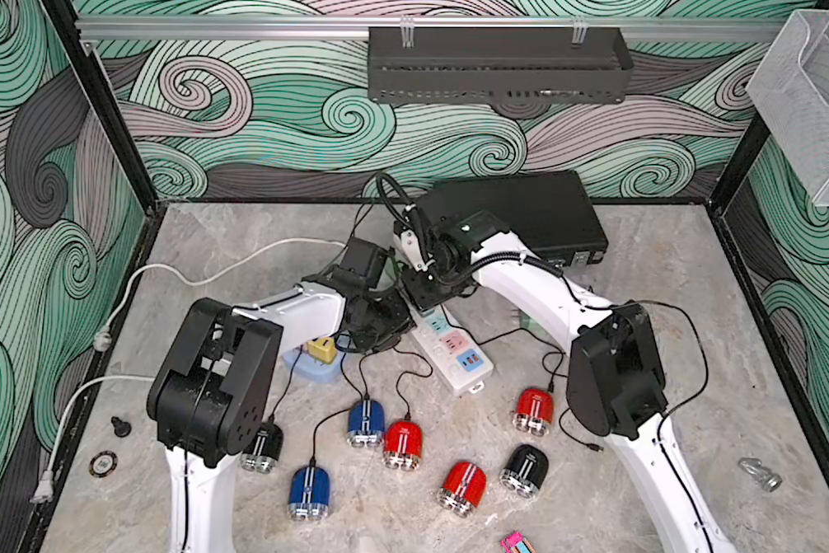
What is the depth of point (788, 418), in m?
0.94
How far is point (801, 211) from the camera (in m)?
1.03
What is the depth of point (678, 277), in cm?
111.6
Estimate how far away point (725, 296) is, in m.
1.09
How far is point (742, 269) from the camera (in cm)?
119.2
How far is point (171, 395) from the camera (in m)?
0.55
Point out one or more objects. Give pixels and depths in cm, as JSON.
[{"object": "black shaver", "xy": [526, 468], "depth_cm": 85.2}, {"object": "small tape ring", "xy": [103, 464], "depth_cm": 88.6}, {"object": "white power cord", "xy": [100, 340], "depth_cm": 106.0}]
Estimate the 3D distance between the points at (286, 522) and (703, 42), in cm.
100.8
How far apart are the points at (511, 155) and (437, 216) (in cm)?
44.9
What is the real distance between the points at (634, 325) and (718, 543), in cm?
26.5
